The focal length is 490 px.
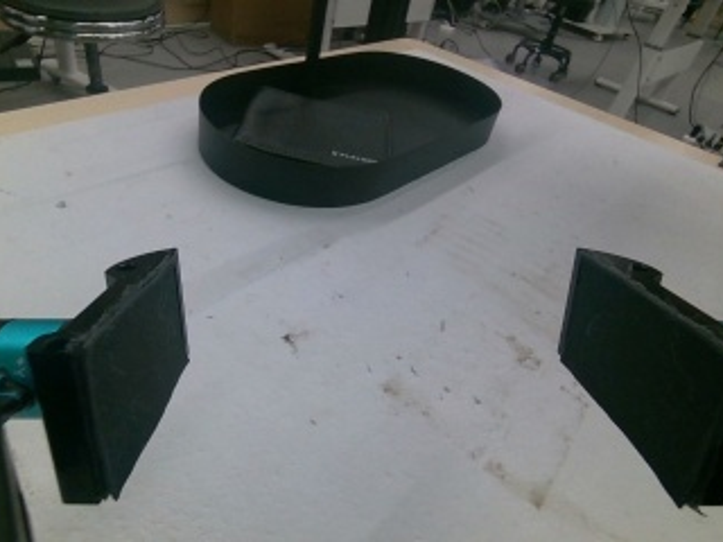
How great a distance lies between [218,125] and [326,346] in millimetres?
215

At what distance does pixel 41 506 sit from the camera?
0.489ft

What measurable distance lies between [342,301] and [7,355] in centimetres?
18.6

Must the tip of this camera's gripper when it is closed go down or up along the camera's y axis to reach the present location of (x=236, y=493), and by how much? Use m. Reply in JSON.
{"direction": "down", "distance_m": 0.070}

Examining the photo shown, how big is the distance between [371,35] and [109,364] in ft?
4.79

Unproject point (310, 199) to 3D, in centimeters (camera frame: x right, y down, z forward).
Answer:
(-3.2, -4.5, 30.7)

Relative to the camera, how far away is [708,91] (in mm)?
3207

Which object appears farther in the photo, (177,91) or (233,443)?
(177,91)

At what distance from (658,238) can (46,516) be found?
0.40 metres

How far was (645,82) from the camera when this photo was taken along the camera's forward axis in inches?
94.44

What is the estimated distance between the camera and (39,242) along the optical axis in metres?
0.24

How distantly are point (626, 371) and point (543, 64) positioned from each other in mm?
3509

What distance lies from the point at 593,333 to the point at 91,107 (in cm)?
38.4

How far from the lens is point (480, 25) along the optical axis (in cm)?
355.0

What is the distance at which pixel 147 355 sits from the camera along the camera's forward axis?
3.25 inches

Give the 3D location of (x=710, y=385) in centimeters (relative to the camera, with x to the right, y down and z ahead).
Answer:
(4.8, 1.6, 7.1)

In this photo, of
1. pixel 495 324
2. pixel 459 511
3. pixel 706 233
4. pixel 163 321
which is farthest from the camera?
pixel 706 233

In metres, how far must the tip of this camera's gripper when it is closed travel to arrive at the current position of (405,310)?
0.14

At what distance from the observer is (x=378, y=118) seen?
397 mm

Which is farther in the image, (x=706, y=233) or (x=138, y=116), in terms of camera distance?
(x=706, y=233)

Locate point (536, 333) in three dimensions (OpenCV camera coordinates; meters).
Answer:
(0.091, 0.033, 0.263)

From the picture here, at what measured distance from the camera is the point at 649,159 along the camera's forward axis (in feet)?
1.62

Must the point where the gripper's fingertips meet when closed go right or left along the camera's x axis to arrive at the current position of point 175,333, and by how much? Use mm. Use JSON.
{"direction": "left", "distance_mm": 39}

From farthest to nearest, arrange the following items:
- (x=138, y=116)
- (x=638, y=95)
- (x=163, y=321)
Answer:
(x=638, y=95) > (x=138, y=116) > (x=163, y=321)

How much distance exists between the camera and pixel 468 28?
3445 mm

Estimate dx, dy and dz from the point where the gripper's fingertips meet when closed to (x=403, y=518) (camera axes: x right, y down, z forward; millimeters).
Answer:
(12, 80, 59)

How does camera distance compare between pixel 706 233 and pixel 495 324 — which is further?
pixel 706 233
